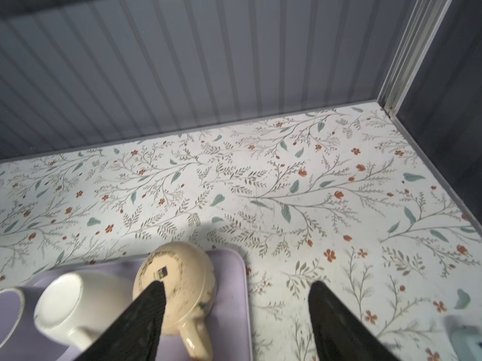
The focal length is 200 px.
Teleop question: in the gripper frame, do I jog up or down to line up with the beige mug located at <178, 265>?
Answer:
The gripper should go down.
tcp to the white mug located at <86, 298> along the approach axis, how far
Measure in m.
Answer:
0.084 metres along the approach axis.
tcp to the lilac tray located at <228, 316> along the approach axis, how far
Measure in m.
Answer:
0.104 metres along the approach axis.
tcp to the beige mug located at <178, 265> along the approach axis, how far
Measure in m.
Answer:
0.107 metres along the approach axis.
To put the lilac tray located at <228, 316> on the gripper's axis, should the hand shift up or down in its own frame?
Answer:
The gripper should go down.
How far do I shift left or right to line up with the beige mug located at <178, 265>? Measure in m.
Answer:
0.067 metres to the left, more or less.
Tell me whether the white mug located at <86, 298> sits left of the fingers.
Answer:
yes
